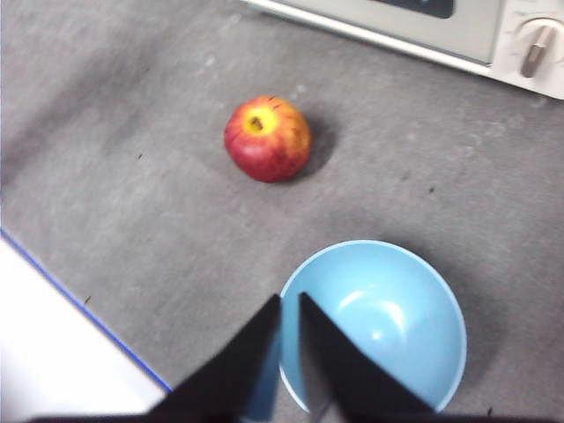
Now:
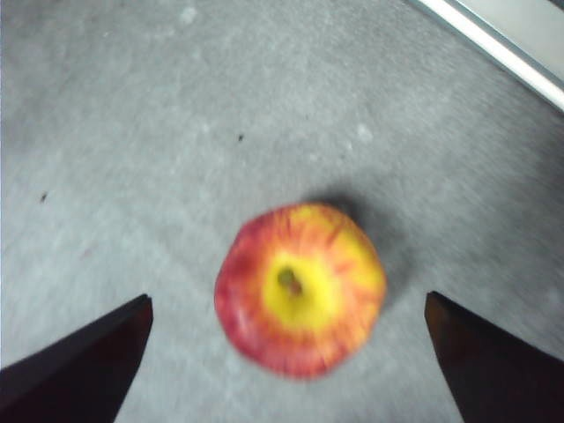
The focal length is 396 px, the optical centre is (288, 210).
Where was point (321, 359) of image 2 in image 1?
[271, 145]
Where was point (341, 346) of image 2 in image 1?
[281, 138]
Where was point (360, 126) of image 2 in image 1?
[299, 86]
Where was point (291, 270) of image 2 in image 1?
[257, 119]
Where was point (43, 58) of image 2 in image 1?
[140, 96]
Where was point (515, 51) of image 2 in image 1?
[355, 27]
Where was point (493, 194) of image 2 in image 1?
[370, 98]
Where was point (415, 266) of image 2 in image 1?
[335, 140]
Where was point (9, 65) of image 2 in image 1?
[122, 102]
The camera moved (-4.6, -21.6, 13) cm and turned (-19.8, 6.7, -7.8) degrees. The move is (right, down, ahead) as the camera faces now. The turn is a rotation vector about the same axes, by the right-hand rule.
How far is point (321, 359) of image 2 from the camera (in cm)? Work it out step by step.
Same point in image 1: (271, 145)
Lens distortion: small
Corrected for the turn = (271, 145) rotated by (19.8, -6.7, 7.8) degrees = (239, -18)
Disparity in y = -18 − 359 = -377 px
Pixels from centre = -18 − 210 = -228 px
Depth = (focal length × move down − pixels from centre × move ahead) / disparity = (396 × (-21.6) − (-228) × 13) / (-377) = (-8553.6 − (-2964)) / (-377) = -5589.6 / (-377) = 14.8 cm
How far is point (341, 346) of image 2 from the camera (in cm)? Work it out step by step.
Same point in image 1: (281, 138)
Lens distortion: small
Corrected for the turn = (281, 138) rotated by (19.8, -6.7, 7.8) degrees = (251, -24)
Disparity in y = -24 − 346 = -370 px
Pixels from centre = -24 − 210 = -234 px
Depth = (focal length × move down − pixels from centre × move ahead) / disparity = (396 × (-21.6) − (-234) × 13) / (-370) = (-8553.6 − (-3042)) / (-370) = -5511.6 / (-370) = 14.9 cm
